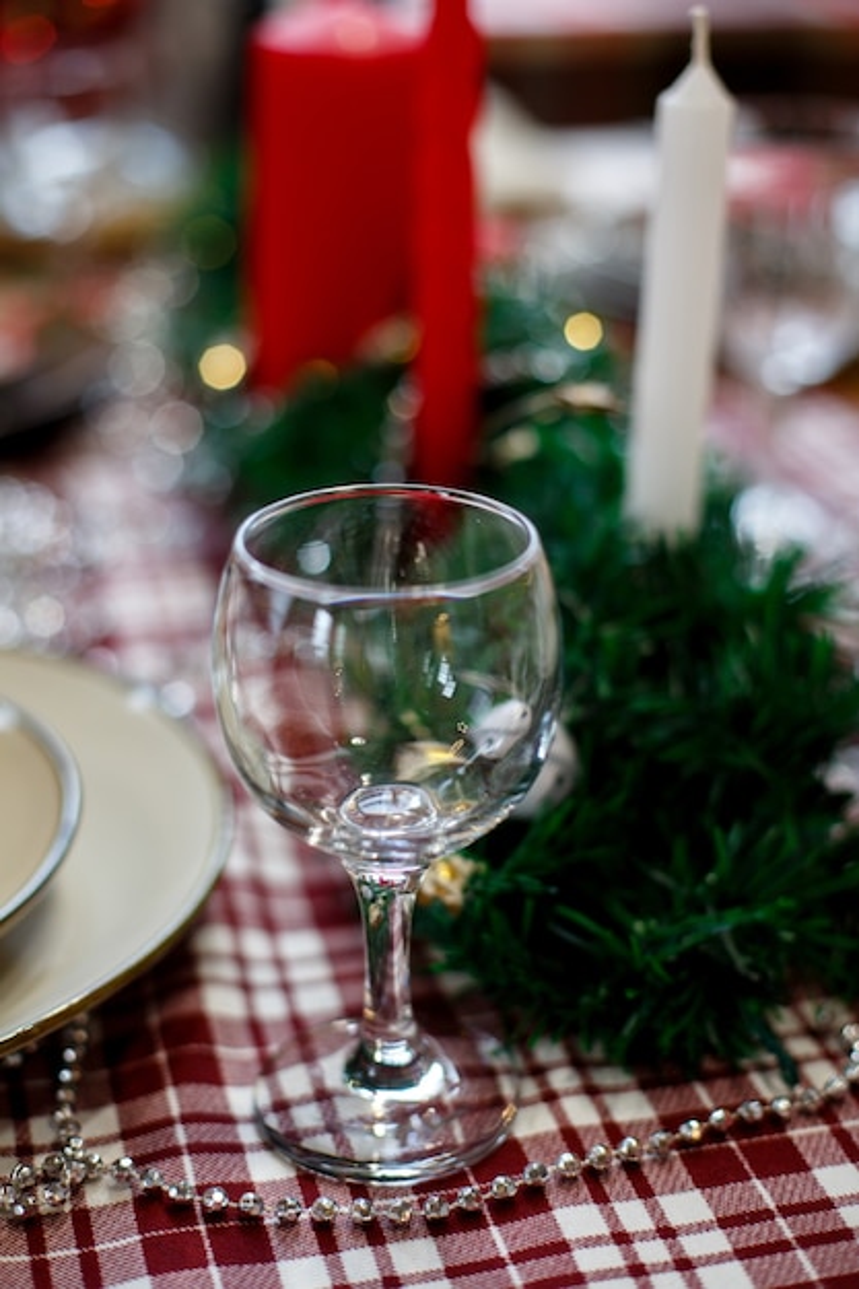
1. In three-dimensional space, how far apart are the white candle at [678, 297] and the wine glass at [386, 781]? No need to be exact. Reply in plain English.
The straight-line distance between the white candle at [678, 297] and the wine glass at [386, 781] is 21 cm.
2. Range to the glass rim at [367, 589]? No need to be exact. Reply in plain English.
In this image, the depth of the glass rim at [367, 589] is roughly 54 cm.
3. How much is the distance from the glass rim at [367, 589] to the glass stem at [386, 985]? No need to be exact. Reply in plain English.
A string stretched from the glass rim at [367, 589] to the glass stem at [386, 985] would measure 10 cm.
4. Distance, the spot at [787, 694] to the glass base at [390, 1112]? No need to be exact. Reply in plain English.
The distance separating the spot at [787, 694] and the glass base at [390, 1112] is roughly 16 cm.
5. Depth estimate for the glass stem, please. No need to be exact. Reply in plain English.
The camera is separated from the glass stem by 58 cm.
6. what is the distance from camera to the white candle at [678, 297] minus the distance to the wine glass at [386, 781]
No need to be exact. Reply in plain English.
The range offset of the white candle at [678, 297] beyond the wine glass at [386, 781] is 15 cm.
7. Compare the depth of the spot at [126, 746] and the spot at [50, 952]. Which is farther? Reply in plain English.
Of the spot at [126, 746] and the spot at [50, 952], the camera is farther from the spot at [126, 746].
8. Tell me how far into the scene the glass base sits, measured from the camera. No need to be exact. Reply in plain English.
From the viewpoint of this photo, the glass base is 58 cm away.
